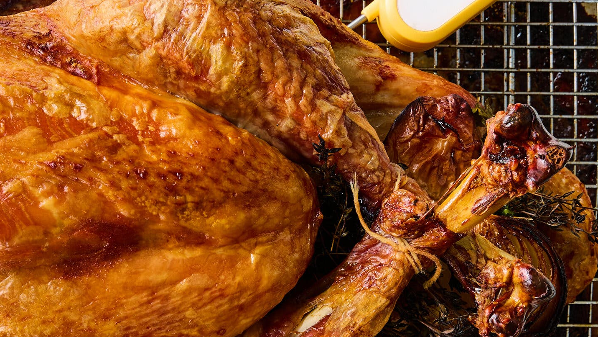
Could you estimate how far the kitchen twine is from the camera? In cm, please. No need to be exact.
33 cm.
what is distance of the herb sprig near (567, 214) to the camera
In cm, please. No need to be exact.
38 cm.
